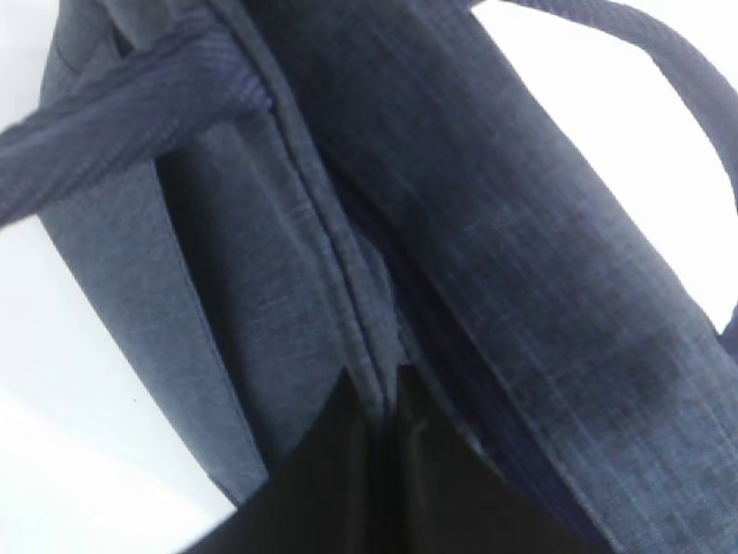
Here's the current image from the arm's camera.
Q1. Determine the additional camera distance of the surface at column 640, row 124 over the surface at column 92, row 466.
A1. Approx. 11.7 cm.

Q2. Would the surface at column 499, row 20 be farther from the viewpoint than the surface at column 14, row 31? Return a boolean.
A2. True

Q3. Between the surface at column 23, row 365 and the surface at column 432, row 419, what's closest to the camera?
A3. The surface at column 432, row 419.

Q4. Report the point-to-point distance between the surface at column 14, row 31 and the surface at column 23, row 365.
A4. Approx. 14.6 cm.

